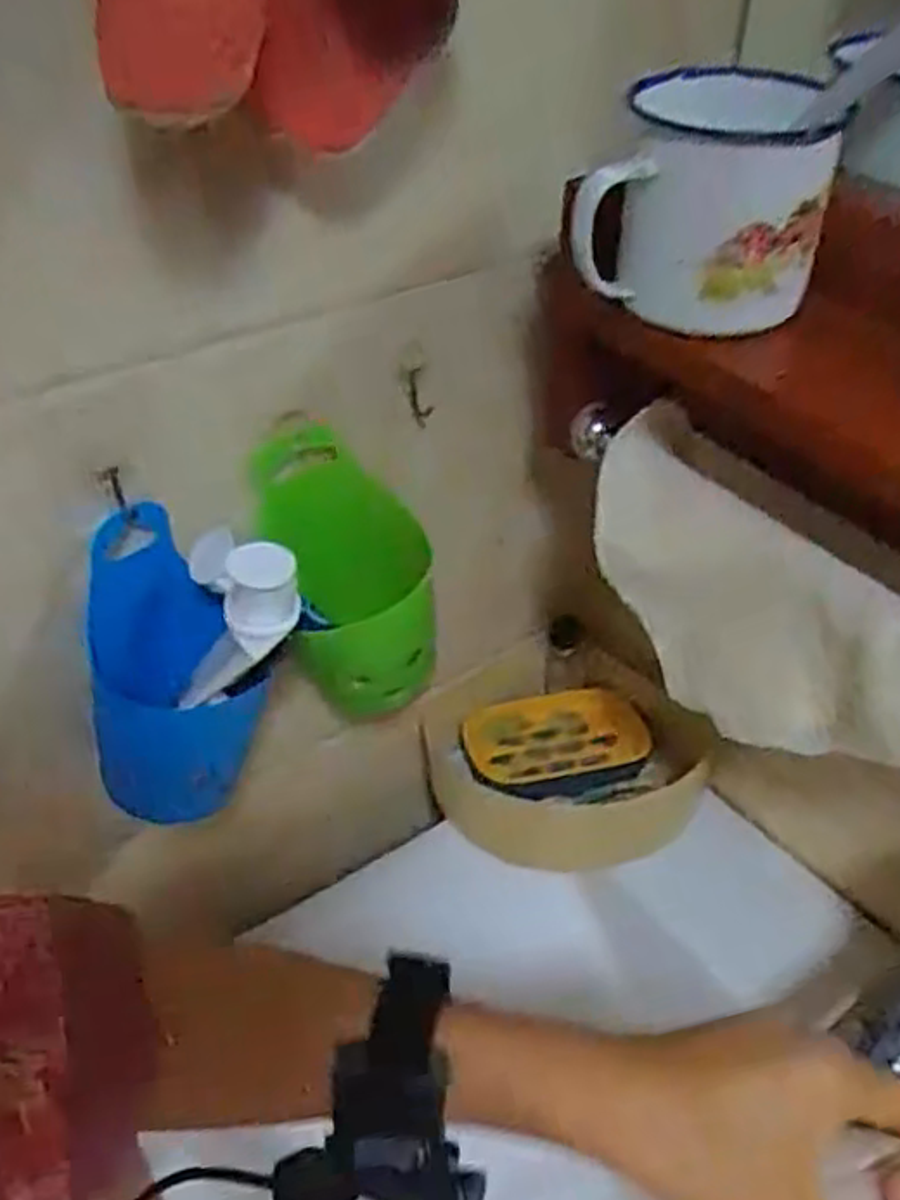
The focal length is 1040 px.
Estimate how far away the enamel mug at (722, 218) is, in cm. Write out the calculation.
Opposite edges: (571, 200), (828, 200)
Physical size ≈ 11.4 cm
Size in pixels = 828 - 571 = 257 px
Depth = focal length * physical size / size in pixels = 1040 * 11.4 / 257 = 46.1 cm
